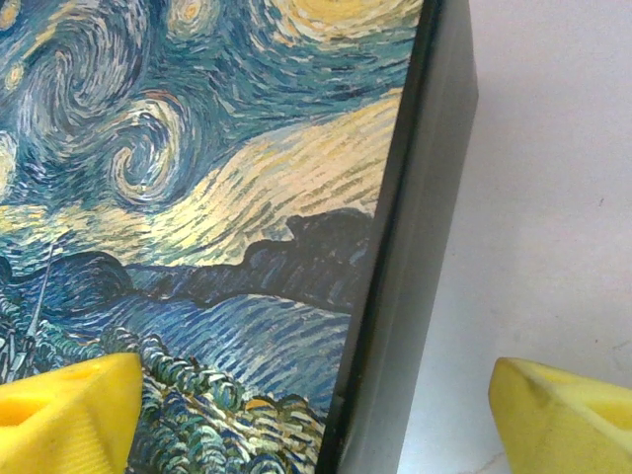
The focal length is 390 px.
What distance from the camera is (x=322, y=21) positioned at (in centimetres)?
8.8

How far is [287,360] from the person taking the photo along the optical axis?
0.251 feet

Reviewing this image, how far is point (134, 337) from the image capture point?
0.099 meters

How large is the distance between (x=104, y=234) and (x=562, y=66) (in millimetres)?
166

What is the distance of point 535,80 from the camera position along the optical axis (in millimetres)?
145

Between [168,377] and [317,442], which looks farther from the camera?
[168,377]

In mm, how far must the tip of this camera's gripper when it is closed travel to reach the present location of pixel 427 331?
66

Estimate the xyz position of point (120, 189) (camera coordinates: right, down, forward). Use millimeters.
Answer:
(-54, -13, 109)

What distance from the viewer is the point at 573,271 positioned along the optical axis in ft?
0.414

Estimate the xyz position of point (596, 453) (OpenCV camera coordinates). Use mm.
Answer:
(45, 35, 61)

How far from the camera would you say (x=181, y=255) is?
0.097m

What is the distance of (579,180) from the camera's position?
0.428ft

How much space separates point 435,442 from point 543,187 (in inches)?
3.91

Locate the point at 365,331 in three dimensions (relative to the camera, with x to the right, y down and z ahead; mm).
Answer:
(10, 18, 71)

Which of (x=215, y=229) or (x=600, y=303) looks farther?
(x=600, y=303)

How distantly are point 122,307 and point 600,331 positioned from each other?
0.464 feet

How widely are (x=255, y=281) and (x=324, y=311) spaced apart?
0.018 m

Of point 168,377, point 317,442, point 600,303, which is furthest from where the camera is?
point 600,303

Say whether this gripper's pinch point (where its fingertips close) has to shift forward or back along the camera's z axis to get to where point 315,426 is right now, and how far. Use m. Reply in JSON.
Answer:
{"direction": "back", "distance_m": 0.023}

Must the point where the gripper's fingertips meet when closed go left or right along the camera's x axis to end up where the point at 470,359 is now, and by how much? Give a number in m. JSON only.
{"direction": "right", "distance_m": 0.055}

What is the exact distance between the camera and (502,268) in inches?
5.44

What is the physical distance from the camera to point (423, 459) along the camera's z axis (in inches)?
5.49

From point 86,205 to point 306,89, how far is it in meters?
0.074

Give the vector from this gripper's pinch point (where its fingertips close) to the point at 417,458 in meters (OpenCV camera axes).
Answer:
(0.037, 0.048, 0.047)

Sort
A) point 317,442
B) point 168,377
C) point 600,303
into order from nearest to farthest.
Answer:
point 317,442
point 168,377
point 600,303

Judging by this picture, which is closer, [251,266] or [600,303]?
[251,266]
